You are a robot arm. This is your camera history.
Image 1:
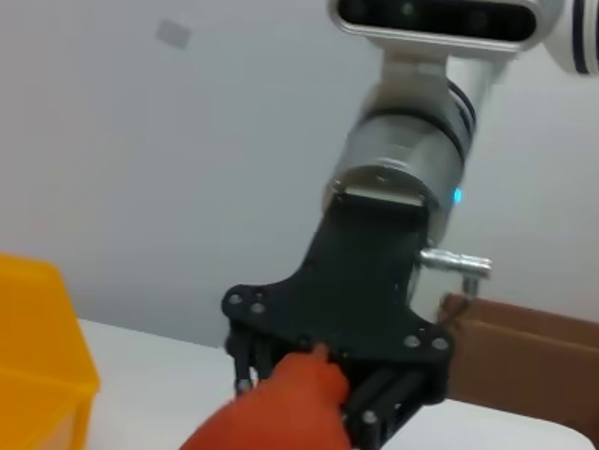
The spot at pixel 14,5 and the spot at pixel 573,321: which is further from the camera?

spot at pixel 573,321

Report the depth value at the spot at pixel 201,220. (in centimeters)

90.5

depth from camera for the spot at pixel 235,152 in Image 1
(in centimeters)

89.6

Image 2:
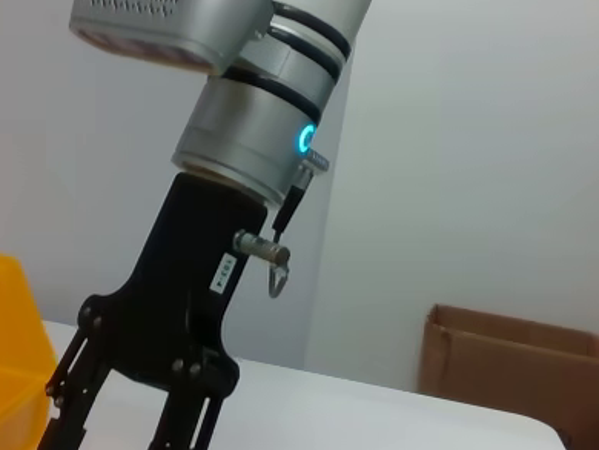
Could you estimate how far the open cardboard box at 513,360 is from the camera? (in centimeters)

265.1

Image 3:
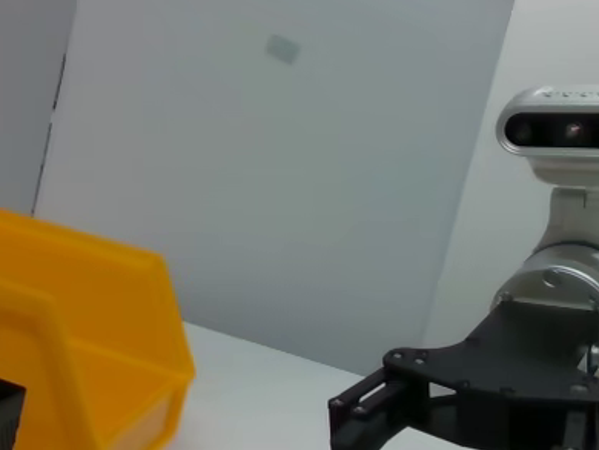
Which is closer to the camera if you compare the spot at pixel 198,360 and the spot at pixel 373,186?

spot at pixel 198,360

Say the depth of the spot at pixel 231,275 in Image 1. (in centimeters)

91.9

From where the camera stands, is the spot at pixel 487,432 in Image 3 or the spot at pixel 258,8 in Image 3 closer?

spot at pixel 487,432 in Image 3

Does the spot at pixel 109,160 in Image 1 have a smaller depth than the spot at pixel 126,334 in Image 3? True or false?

false

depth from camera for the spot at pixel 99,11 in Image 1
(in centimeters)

85.6

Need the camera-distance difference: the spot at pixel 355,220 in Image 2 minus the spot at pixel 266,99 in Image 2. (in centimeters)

235.7

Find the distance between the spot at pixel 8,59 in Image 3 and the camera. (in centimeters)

78.2

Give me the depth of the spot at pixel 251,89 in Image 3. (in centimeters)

89.9

